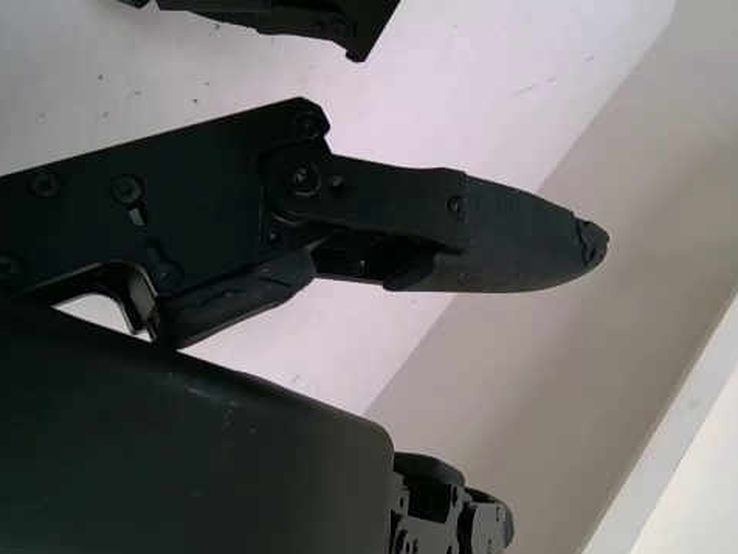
How far does the camera sit from the spot at pixel column 182, row 317? Use cm. Digits only.
=> 8.0
What distance is there between the spot at pixel column 75, row 387 and the spot at pixel column 129, row 506? Use cm. Digits only.
=> 1.3
How far back from the lens is the spot at pixel column 75, row 387? Use cm. Digits only.
=> 5.6
I'd like the distance from the camera to the spot at pixel column 194, row 408. Use cm. Digits only.
=> 6.5
